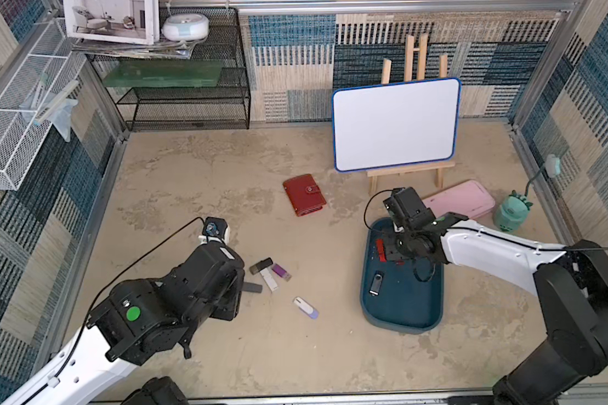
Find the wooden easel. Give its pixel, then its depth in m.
(371, 176), 1.037 m
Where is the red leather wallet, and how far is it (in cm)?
(307, 199), 105.8 cm
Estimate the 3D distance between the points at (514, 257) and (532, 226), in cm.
54.5
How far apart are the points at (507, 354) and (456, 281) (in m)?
0.165
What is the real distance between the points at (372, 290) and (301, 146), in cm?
45.7
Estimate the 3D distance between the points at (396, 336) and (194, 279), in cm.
52.0
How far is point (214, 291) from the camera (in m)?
0.521
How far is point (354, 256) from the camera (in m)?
0.961
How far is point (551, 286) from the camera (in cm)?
46.4
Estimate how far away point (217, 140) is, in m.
1.200
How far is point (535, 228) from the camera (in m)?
1.013
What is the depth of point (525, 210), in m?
0.936
